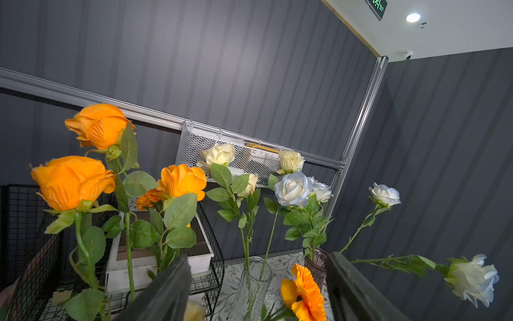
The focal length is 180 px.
From fingertips to the stem seen at (91, 276), what's the distance in metres? 0.239 m
